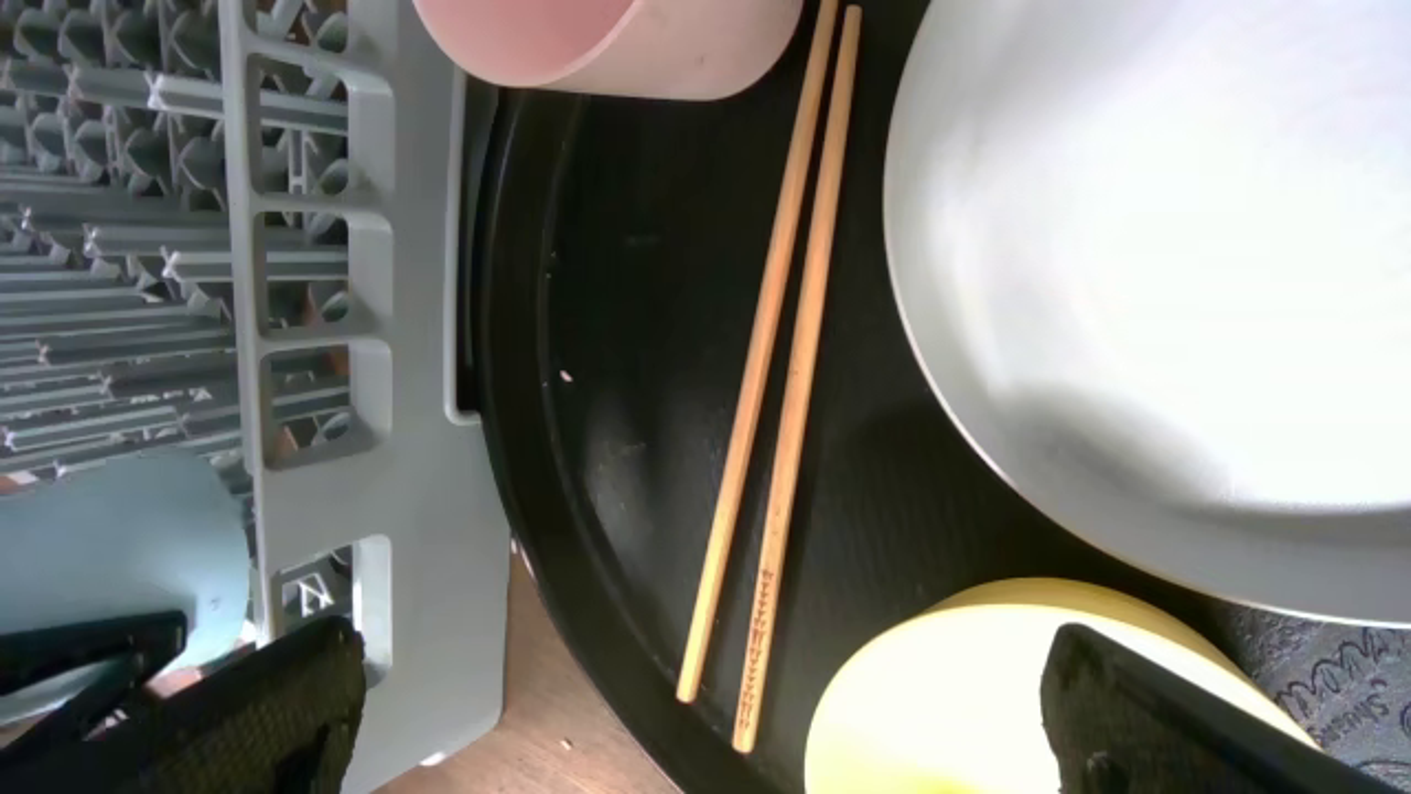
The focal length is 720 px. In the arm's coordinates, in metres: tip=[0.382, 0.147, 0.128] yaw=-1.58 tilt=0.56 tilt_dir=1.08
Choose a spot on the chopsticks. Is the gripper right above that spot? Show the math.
Chopsticks: pixel (796, 380)
Spot straight below the gripper: (921, 445)
Error right in the image ≈ -0.037 m
Error up in the image ≈ 0.017 m
Image right, in the arm's axes = (cos(yaw), sin(yaw)) = (cos(-1.58), sin(-1.58)) = (-0.009, -1.000)
Image up, in the arm's axes = (-sin(yaw), cos(yaw)) = (1.000, -0.009)
Move = error right · image right + error up · image up = -0.037 · (-0.009, -1.000) + 0.017 · (1.000, -0.009) = (0.017, 0.037) m
Goal = tip + move = (0.382, 0.147) + (0.017, 0.037) = (0.399, 0.184) m
Length of the move = √(0.017² + 0.037²) = 0.041 m
Lined up (within 0.02 m)? 0.041 ≥ 0.02, so no
